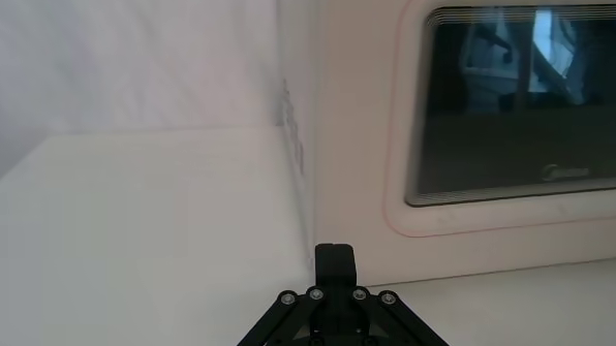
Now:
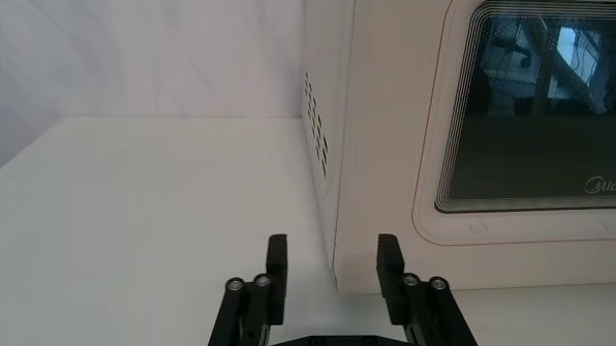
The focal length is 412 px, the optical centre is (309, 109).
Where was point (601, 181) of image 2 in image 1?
[556, 168]
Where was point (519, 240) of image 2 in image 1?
[485, 228]
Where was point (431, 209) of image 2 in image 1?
[401, 204]
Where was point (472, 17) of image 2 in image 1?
[425, 25]
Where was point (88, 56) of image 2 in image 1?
[69, 76]
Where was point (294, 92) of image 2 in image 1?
[274, 100]
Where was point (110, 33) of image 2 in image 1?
[90, 52]
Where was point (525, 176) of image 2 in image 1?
[486, 168]
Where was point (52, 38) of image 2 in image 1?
[32, 60]
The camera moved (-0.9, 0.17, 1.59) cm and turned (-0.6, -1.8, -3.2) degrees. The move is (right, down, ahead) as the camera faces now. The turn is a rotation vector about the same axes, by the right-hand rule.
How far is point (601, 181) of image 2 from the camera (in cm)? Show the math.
Match in image 1: (556, 168)
Lens distortion: small
Corrected for the turn = (556, 168) rotated by (0.6, 1.8, 3.2) degrees = (570, 179)
Shift in x = 570 - 601 = -31 px
Pixels from centre = 570 - 309 = 261 px
Depth = (focal length * move right - pixels from centre * move ahead) / shift = (412 * (-0.9) - 261 * 1.59) / (-31) = (-370.8 - 414.99) / (-31) = -785.79 / (-31) = 25.3 cm
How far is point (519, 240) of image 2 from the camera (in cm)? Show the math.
Match in image 1: (485, 228)
Lens distortion: small
Corrected for the turn = (485, 228) rotated by (0.6, 1.8, 3.2) degrees = (493, 235)
Shift in x = 493 - 519 = -26 px
Pixels from centre = 493 - 309 = 184 px
Depth = (focal length * move right - pixels from centre * move ahead) / shift = (412 * (-0.9) - 184 * 1.59) / (-26) = (-370.8 - 292.56) / (-26) = -663.36 / (-26) = 25.5 cm
